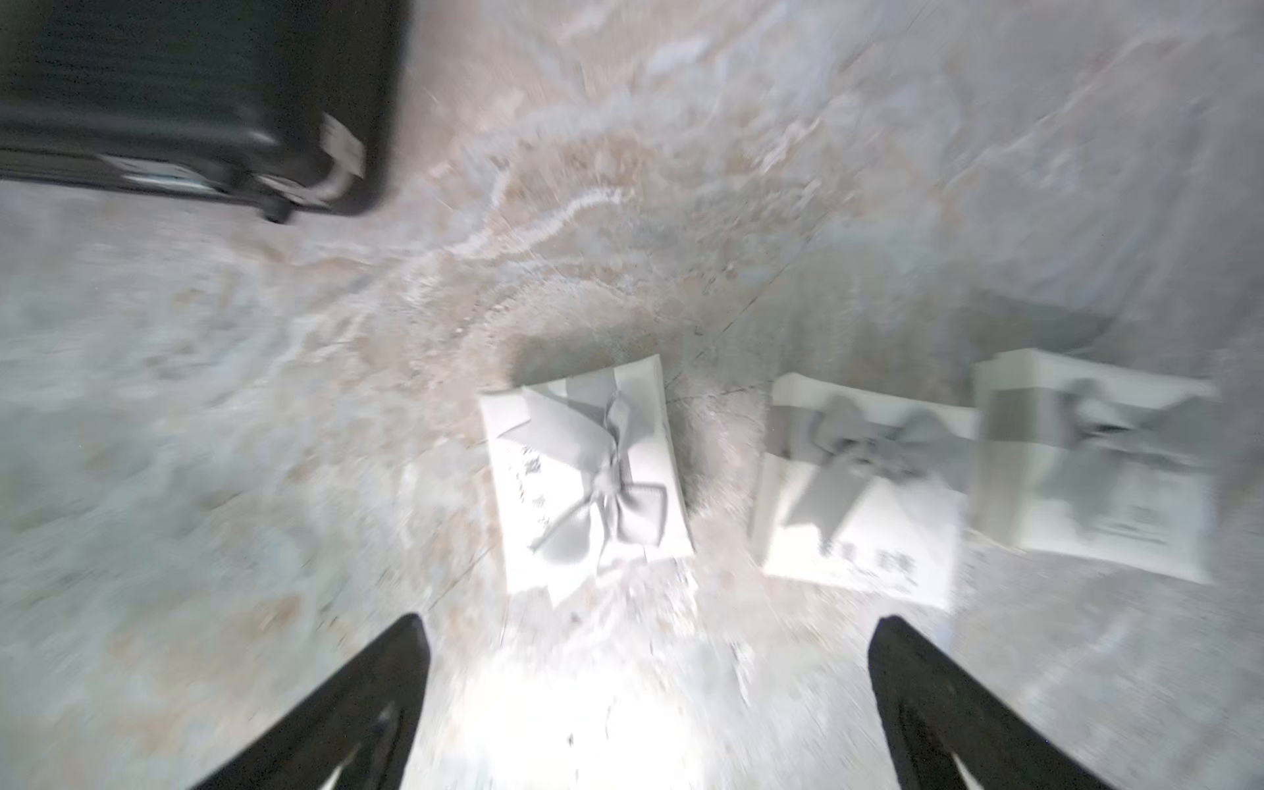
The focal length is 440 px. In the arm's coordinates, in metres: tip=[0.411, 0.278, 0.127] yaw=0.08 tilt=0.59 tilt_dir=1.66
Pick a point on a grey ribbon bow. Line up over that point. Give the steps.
Grey ribbon bow: pixel (910, 451)
Spot straight below the gripper: (647, 552)
Offset right in the picture: about 0.102 m
Offset up in the picture: about 0.039 m
Picture right, in the arm's axes = (cos(yaw), sin(yaw)) = (cos(0.08), sin(0.08)) = (0.997, 0.080)
Picture up, in the arm's axes = (-sin(yaw), cos(yaw)) = (-0.080, 0.997)
Move = offset right * picture right + offset up * picture up = 0.102 * (0.997, 0.080) + 0.039 * (-0.080, 0.997) = (0.099, 0.047) m
Goal = tip + move = (0.411, 0.278) + (0.099, 0.047) = (0.510, 0.325) m
Distance to move = sqrt(0.099^2 + 0.047^2) = 0.110 m
Lined up to begin with (within 0.02 m)? 0.110 >= 0.02, so no
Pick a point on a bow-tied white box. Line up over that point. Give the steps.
Bow-tied white box: pixel (586, 486)
Spot straight below the gripper: (647, 552)
Offset right in the picture: about -0.025 m
Offset up in the picture: about 0.025 m
Picture right, in the arm's axes = (cos(yaw), sin(yaw)) = (cos(0.08), sin(0.08)) = (0.997, 0.080)
Picture up, in the arm's axes = (-sin(yaw), cos(yaw)) = (-0.080, 0.997)
Move = offset right * picture right + offset up * picture up = -0.025 * (0.997, 0.080) + 0.025 * (-0.080, 0.997) = (-0.027, 0.023) m
Goal = tip + move = (0.411, 0.278) + (-0.027, 0.023) = (0.384, 0.301) m
Distance to move = sqrt((-0.027)^2 + 0.023^2) = 0.035 m
Lined up to begin with (within 0.02 m)? 0.035 >= 0.02, so no
